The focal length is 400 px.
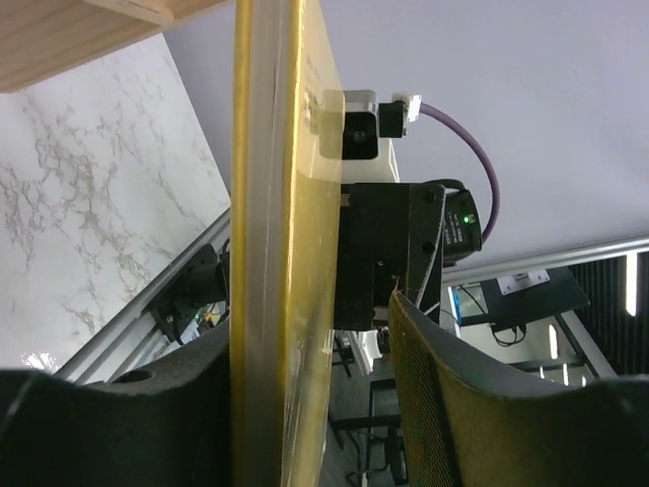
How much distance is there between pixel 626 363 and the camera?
415.4cm

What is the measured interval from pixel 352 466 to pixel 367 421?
417mm

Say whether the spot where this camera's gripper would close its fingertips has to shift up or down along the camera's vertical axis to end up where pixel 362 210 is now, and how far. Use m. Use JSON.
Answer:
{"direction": "up", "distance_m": 0.041}

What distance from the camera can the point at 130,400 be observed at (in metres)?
0.07

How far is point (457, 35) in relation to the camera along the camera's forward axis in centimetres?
69.0

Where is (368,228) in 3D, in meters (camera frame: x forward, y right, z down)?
(0.256, 0.025, -0.010)

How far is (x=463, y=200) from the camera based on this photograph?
327mm

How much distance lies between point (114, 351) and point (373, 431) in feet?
12.32

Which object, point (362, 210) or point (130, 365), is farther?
point (362, 210)

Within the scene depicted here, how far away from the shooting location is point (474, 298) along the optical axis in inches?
40.73

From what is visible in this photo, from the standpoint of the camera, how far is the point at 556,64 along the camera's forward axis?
69.2cm

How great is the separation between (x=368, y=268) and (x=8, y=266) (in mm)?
355

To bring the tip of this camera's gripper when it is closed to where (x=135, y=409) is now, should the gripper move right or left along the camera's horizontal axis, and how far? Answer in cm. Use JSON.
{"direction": "left", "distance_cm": 3.4}

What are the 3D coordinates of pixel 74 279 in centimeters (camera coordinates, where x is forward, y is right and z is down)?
(44.3, -28.8, 3.9)

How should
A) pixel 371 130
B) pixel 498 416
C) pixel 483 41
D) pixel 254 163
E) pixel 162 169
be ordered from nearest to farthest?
pixel 498 416 → pixel 254 163 → pixel 371 130 → pixel 162 169 → pixel 483 41

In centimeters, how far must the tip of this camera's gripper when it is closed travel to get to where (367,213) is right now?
11.6

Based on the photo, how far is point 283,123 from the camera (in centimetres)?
8.6

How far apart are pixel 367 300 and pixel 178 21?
0.30 metres

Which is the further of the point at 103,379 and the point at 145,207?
the point at 145,207

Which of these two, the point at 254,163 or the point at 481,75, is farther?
the point at 481,75

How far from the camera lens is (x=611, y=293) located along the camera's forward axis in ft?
12.58

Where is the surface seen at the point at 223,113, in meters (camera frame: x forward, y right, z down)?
(0.805, -0.217, -0.268)

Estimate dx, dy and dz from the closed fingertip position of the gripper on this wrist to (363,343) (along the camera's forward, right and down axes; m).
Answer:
(1.395, 0.131, 0.365)

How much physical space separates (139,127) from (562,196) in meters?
0.79

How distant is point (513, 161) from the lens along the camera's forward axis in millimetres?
780

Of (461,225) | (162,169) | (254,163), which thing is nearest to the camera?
(254,163)

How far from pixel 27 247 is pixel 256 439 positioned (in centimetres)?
42.4
